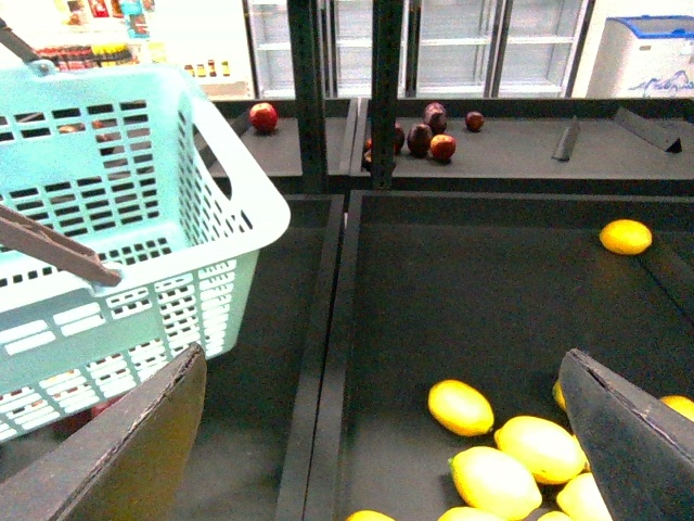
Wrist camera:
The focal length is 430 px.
<question>Is point (318, 423) more in the foreground than point (413, 161)?</question>
<answer>yes</answer>
<question>How far is point (154, 175) from me, looking through this camera? Reply in plain English.</question>
<answer>The camera is separated from point (154, 175) by 53.6 centimetres.</answer>
<question>Seen from the camera, which is farther off, point (369, 456) or point (654, 257)? Reply in plain English.</question>
<answer>Of point (369, 456) and point (654, 257), the one with the larger depth is point (654, 257).</answer>
<question>Checking: how far is point (596, 224) from my camera right now? Reply in plain English.</question>
<answer>Seen from the camera, point (596, 224) lies at a depth of 88.3 centimetres.</answer>
<question>From the camera, how far is point (219, 125)? Reply in plain English.</question>
<answer>From the look of it, point (219, 125) is 39.5 centimetres from the camera.</answer>
